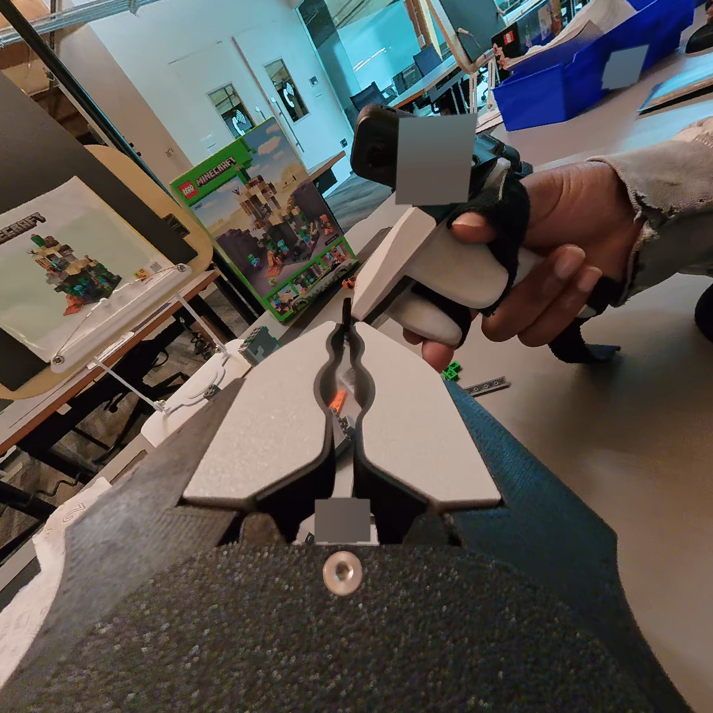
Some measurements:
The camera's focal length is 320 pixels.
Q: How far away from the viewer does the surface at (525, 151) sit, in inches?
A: It's roughly 25 in from the lens.
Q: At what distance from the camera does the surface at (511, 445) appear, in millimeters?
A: Around 77 mm.
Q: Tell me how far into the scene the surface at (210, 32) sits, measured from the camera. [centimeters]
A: Roughly 409 cm.
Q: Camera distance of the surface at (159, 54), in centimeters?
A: It's roughly 377 cm from the lens.
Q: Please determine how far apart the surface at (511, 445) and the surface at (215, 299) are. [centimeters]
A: Around 449 cm.
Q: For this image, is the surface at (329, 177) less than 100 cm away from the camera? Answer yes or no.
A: No
